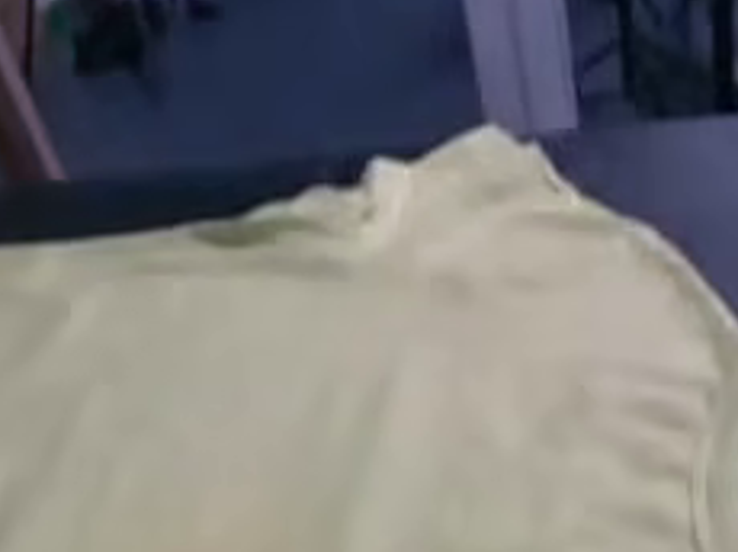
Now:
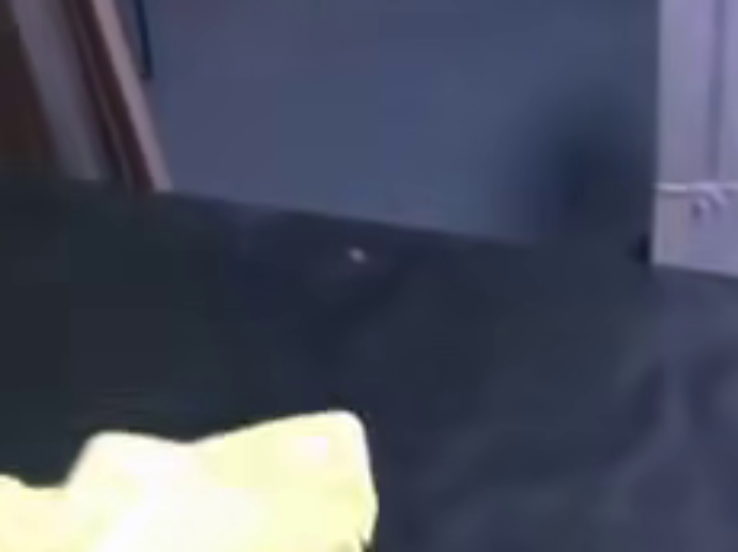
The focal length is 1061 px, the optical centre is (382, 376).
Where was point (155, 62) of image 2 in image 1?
hidden
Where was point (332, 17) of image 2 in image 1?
[181, 142]
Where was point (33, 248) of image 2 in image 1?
[101, 210]
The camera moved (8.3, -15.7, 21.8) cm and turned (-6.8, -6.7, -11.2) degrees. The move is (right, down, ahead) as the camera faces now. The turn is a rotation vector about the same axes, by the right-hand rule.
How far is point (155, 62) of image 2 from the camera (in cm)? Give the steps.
Match in image 1: hidden, so can't triangulate
Depth by eye ≈ 265.0 cm
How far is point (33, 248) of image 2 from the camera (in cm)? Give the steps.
Match in image 1: (101, 210)
Lens distortion: small
Without the rotation = (101, 210) rotated by (6.8, 6.7, 11.2) degrees = (273, 43)
Disparity in x = 273 - 33 = 240 px
Pixels from centre = 273 - 382 = -109 px
Depth = (focal length · move right - pixels from centre · move ahead) / disparity = (1061 · 8.3 - (-109) · 21.8) / 240 = (8806.3 - (-2376.2)) / 240 = 11182.5 / 240 = 46.6 cm
